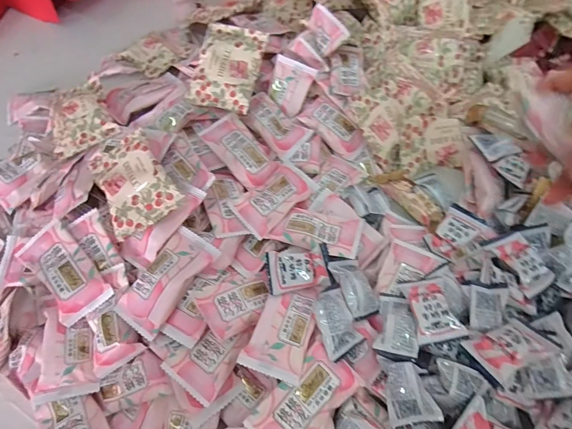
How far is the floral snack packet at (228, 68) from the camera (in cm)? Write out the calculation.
Endpoints: (236, 26), (216, 107)
True size: about 7.6 cm
Size in pixels = sqrt((236 - 216)^2 + (107 - 26)^2) = 83 px
Focal length: about 360 px
Depth = focal length * true size / size in pixels = 360 * 7.6 / 83 = 33.0 cm
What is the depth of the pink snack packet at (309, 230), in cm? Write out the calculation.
Endpoints: (269, 233), (358, 248)
True size: about 7.2 cm
Size in pixels = sqrt((358 - 269)^2 + (248 - 233)^2) = 90 px
Depth = focal length * true size / size in pixels = 360 * 7.2 / 90 = 28.8 cm
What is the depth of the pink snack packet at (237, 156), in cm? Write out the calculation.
Endpoints: (214, 123), (265, 181)
True size: about 6.8 cm
Size in pixels = sqrt((265 - 214)^2 + (181 - 123)^2) = 77 px
Depth = focal length * true size / size in pixels = 360 * 6.8 / 77 = 31.8 cm
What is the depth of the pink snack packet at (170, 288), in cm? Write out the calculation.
Endpoints: (200, 237), (130, 326)
True size: about 8.0 cm
Size in pixels = sqrt((200 - 130)^2 + (326 - 237)^2) = 113 px
Depth = focal length * true size / size in pixels = 360 * 8.0 / 113 = 25.5 cm
